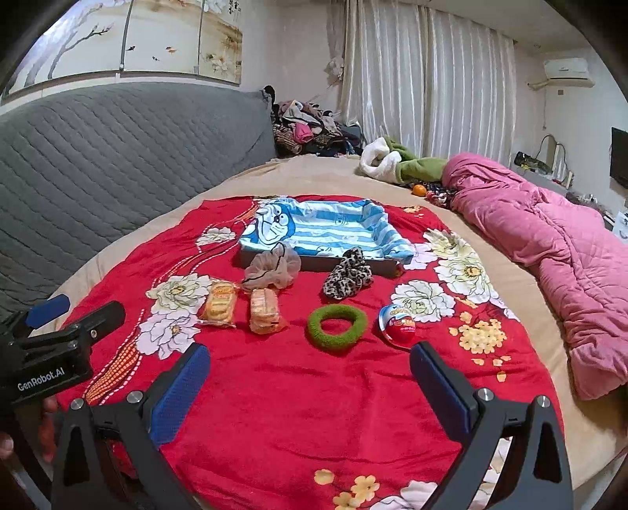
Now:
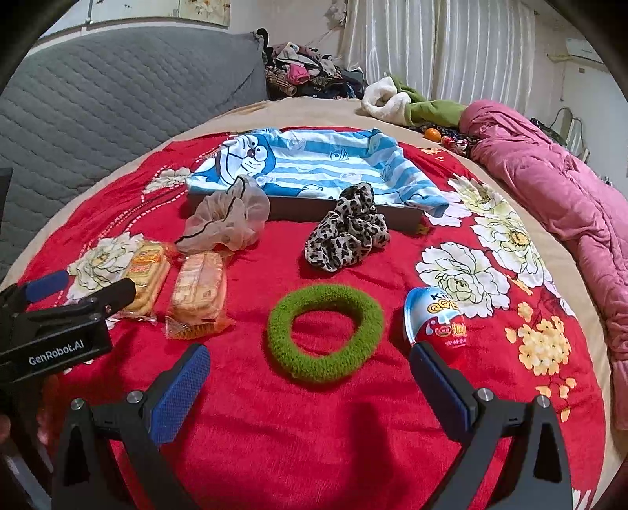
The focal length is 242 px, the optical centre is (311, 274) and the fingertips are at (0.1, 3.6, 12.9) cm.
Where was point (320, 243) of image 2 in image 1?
[332, 283]
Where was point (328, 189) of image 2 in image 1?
[335, 249]
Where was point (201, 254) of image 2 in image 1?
[261, 290]
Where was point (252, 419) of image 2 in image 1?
[303, 367]
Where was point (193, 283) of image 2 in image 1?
[263, 304]
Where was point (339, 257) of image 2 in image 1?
[343, 291]
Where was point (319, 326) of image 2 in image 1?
[334, 325]
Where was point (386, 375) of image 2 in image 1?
[370, 348]
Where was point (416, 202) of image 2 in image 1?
[391, 256]
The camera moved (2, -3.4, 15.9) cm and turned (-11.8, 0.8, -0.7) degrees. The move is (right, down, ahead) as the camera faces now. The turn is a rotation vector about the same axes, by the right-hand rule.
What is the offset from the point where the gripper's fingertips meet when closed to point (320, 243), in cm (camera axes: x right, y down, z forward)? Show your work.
In image 1: (332, 283)
Lens distortion: too large to triangulate
Estimated depth ≈ 20.7 cm
Right of the camera = (x − centre x) × depth ÷ focal length = (320 − 311) × 20.7 ÷ 242 = 0.8 cm
Down from the camera = (y − centre y) × depth ÷ focal length = (243 − 274) × 20.7 ÷ 242 = -2.7 cm
From the fingertips = (right, down, depth) − fingertips = (0.8, -2.7, 20.7) − (0.1, 3.6, 12.9) = (0.7, -6.3, 7.8) cm
Would the fingertips close on that exact spot? no
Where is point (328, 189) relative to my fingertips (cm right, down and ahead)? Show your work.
In image 1: (335, 249)
Lens distortion: small
With the camera's turn undone = (335, 249) rotated by (11.8, -0.8, 0.7) degrees = (333, 197)
Disparity in y = 197 − 189 = 8 px, too small to triangulate
Estimated depth ≈ 34.3 cm
Right of the camera ≈ 2.5 cm
Down from the camera ≈ -12.6 cm
From the fingertips = (right, down, depth) − fingertips = (2.5, -12.6, 34.3) − (0.1, 3.6, 12.9) = (2.4, -16.2, 21.4) cm
Would the fingertips close on that exact spot? no
